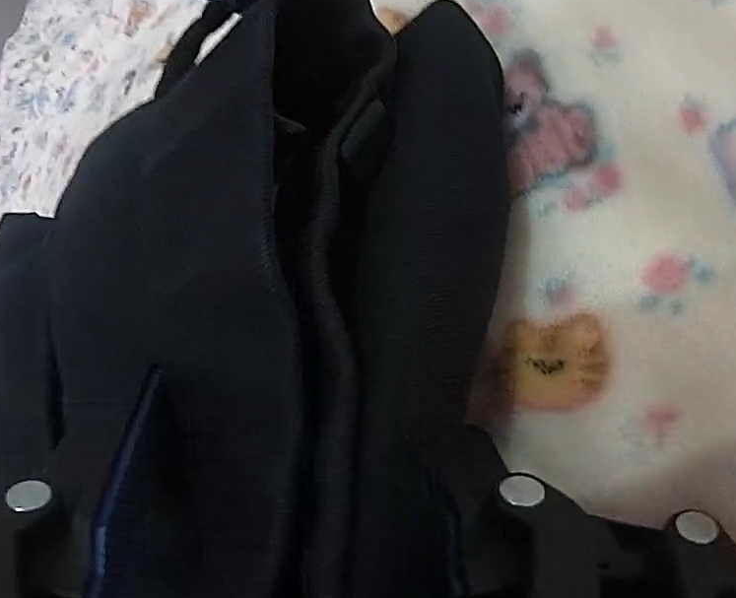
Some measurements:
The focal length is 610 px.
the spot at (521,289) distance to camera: 4 in
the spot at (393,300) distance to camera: 4 in
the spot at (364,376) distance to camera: 4 in
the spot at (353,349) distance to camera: 4 in
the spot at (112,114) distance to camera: 14 in
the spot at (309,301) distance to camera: 4 in
